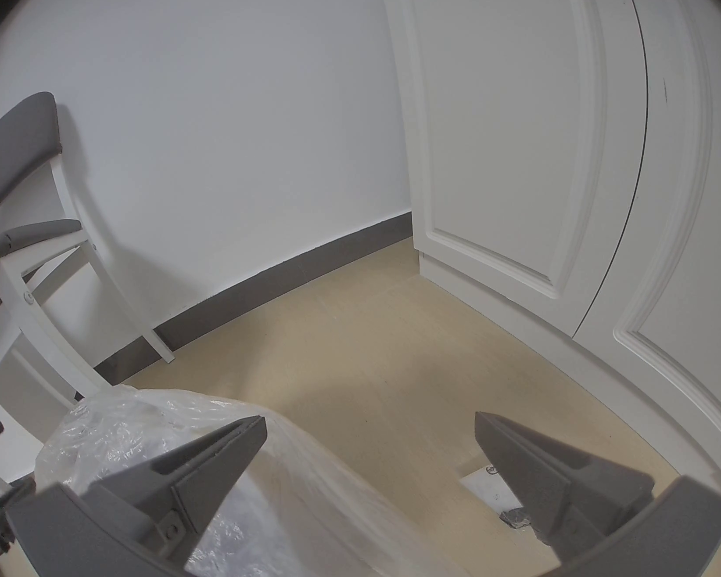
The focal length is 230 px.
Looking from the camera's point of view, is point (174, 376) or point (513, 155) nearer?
point (513, 155)

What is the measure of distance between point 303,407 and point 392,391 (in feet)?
0.53

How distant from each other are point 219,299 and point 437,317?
1.861ft

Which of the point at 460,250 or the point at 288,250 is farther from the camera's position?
the point at 288,250

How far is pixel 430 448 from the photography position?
0.901 ft

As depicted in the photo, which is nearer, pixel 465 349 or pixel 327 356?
pixel 465 349

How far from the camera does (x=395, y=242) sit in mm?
796

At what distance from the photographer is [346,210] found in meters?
0.66

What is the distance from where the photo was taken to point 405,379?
0.38m

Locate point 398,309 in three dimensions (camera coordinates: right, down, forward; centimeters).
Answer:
(8.9, 4.8, 52.7)

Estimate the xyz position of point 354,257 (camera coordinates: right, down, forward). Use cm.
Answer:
(-1.8, -10.1, 73.9)

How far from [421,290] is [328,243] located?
0.30m

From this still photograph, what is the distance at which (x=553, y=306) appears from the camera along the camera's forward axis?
285 millimetres

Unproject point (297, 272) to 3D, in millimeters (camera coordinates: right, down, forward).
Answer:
(-185, -47, 660)

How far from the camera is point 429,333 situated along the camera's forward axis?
0.45 metres

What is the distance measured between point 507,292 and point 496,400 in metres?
0.19

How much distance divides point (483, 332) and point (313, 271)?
493mm

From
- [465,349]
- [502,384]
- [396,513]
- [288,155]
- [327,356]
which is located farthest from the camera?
[288,155]

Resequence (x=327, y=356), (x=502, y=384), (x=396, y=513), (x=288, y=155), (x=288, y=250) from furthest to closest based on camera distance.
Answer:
(x=288, y=250) > (x=288, y=155) > (x=327, y=356) > (x=502, y=384) > (x=396, y=513)

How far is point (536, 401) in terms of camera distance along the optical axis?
0.29m

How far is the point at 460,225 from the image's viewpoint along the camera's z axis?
402 millimetres

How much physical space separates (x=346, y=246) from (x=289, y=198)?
0.23 m

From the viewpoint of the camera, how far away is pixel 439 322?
0.47m
